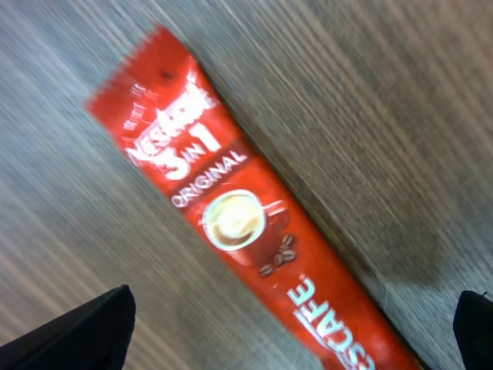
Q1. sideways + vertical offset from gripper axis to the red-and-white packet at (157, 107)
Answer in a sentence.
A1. Aligning the claw with the red-and-white packet at (157, 107) in the gripper frame takes 40 mm to the left and 51 mm up.

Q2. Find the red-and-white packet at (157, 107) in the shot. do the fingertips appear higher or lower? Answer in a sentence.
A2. In the shot, the fingertips appear lower than the red-and-white packet at (157, 107).

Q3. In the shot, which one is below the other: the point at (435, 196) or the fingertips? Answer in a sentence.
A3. The fingertips appear below the point at (435, 196) in the shot.

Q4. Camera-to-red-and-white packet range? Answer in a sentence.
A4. The red-and-white packet has a depth from the camera of 97 mm.

